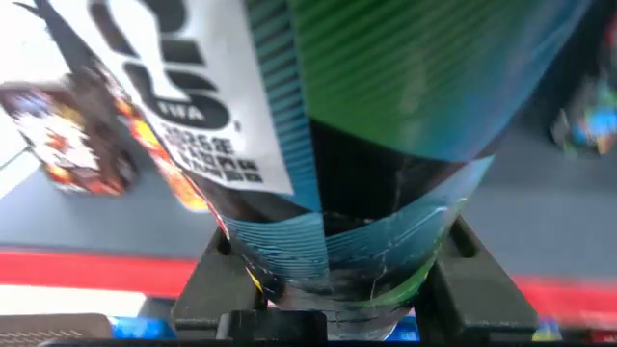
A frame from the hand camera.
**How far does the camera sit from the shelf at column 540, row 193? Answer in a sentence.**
The range from the camera to the shelf at column 540, row 193 is 39.5 centimetres.

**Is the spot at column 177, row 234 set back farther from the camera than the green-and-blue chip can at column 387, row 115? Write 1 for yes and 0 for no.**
1

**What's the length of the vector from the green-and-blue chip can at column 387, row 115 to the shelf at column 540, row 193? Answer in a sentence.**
A string stretched from the green-and-blue chip can at column 387, row 115 to the shelf at column 540, row 193 would measure 45.5 centimetres.

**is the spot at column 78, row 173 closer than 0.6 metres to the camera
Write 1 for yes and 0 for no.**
1

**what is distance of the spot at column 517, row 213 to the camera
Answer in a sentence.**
From the viewpoint of this photo, the spot at column 517, row 213 is 36.9 centimetres away.

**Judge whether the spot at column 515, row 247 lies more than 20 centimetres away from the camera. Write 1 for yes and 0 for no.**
1

